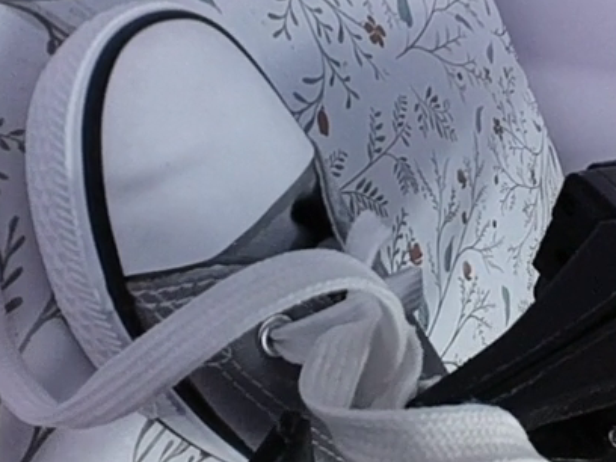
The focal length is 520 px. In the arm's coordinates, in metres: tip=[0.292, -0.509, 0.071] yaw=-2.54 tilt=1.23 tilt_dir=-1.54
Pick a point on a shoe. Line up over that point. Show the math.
Shoe: pixel (225, 296)
Where the gripper would land: (382, 432)
Error right in the picture ≈ -0.037 m
Error up in the picture ≈ 0.022 m
Picture right, in the arm's axes = (cos(yaw), sin(yaw)) = (cos(-2.54), sin(-2.54)) = (-0.824, -0.566)
Picture up, in the arm's axes = (-sin(yaw), cos(yaw)) = (0.566, -0.824)
Move = error right × picture right + error up × picture up = -0.037 × (-0.824, -0.566) + 0.022 × (0.566, -0.824) = (0.043, 0.003) m
Goal = tip + move = (0.292, -0.509) + (0.043, 0.003) = (0.335, -0.506) m
Length of the move = √(0.043² + 0.003²) = 0.043 m
Lined up before the move (within 0.02 m)? 0.043 ≥ 0.02, so no
